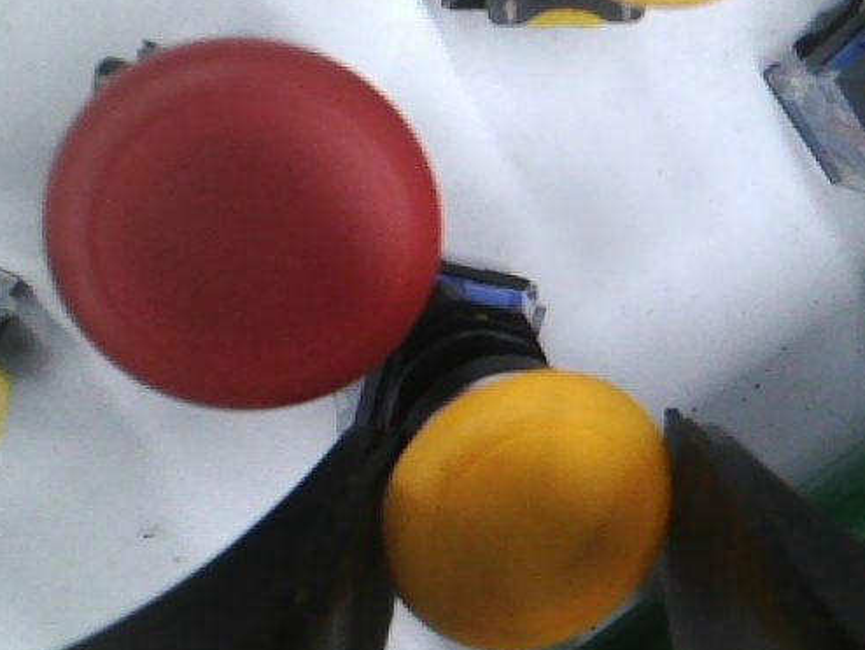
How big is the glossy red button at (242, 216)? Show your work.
Real size ≈ 3.7 cm
Edges: (242, 39), (242, 409)
Size in the image = 409 - 39 = 370 px
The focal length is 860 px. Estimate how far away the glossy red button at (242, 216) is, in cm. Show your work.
Depth = focal length × real size / size in the image = 860 × 3.7 / 370 = 8.6 cm
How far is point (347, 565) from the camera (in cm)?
9.2
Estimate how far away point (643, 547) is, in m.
0.112
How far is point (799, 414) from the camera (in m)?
0.209
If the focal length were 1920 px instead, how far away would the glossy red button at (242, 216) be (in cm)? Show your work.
Depth = focal length × real size / size in the image = 1920 × 3.7 / 370 = 19.2 cm
